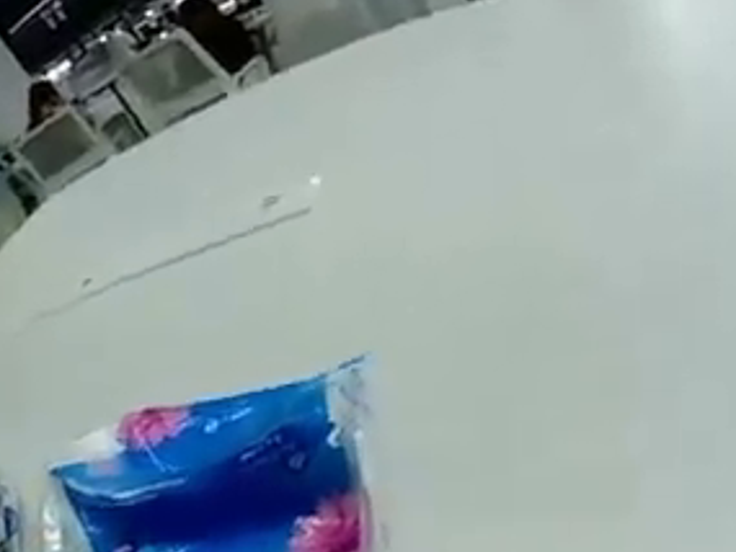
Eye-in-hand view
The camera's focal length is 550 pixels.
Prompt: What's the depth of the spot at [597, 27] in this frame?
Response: 50.1 centimeters

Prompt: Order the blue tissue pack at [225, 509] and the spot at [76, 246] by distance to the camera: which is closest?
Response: the blue tissue pack at [225, 509]

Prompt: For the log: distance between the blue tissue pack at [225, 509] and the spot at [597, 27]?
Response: 57.0 centimeters

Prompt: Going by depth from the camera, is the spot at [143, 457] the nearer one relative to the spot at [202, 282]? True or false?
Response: true

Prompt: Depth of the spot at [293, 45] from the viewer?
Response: 147.5 centimeters

